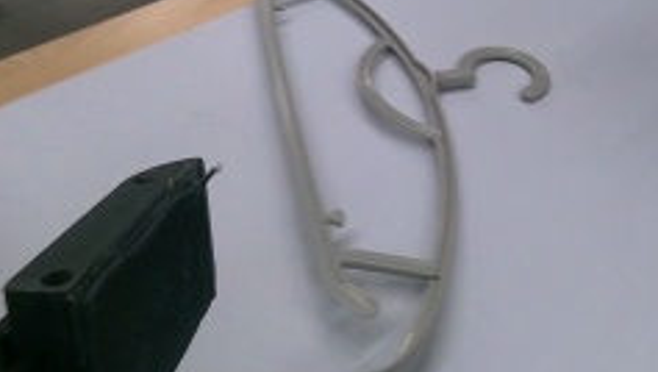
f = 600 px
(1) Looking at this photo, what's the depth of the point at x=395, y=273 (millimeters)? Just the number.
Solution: 289
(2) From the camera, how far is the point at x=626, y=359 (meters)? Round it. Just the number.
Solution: 0.26
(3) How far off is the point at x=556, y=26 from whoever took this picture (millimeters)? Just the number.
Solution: 450
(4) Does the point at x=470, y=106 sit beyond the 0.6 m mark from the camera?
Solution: No.
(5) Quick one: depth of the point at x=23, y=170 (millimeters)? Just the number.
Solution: 369
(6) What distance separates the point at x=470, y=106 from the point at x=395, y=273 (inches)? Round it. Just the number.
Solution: 6
